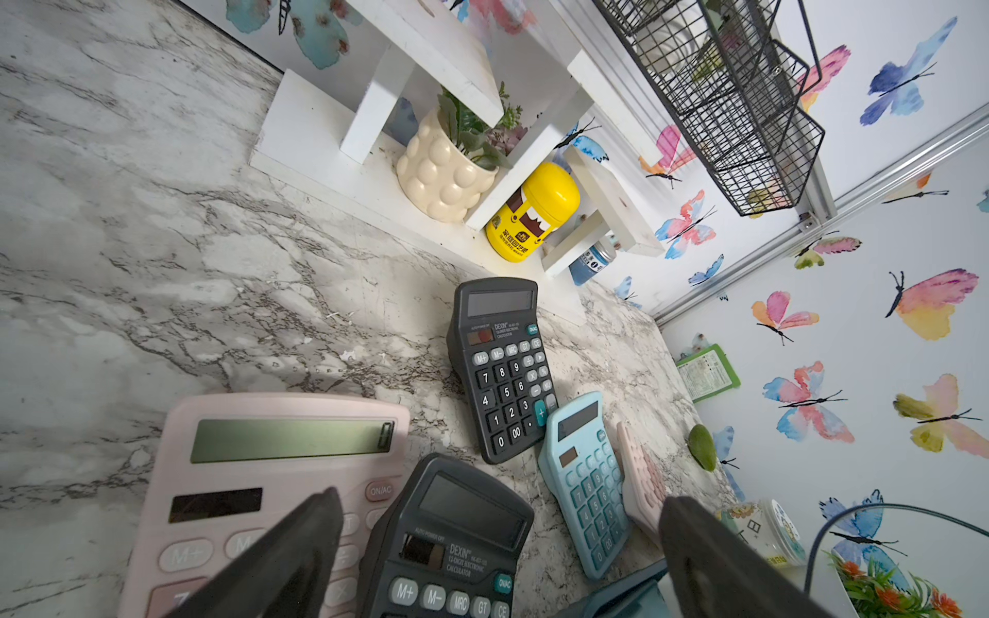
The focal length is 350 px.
(1) How far is the keys-up blue calculator at [578, 466] from the end of the gripper fingers? (in cm) Round it.
Solution: 28 centimetres
(2) The pink calculator at [252, 451] left of the gripper? Reply YES or NO.
Solution: YES
(3) Is the robot's tool lined up with the cream vase, allowing 3 centimetres of error? Reply YES or NO.
Solution: NO
(4) tool tip to the black calculator at [496, 350], distance please
(in cm) Round it.
Solution: 22 centimetres
(5) Quick one: depth of the pink calculator at [252, 451]? (in cm) Round it.
Solution: 17 centimetres
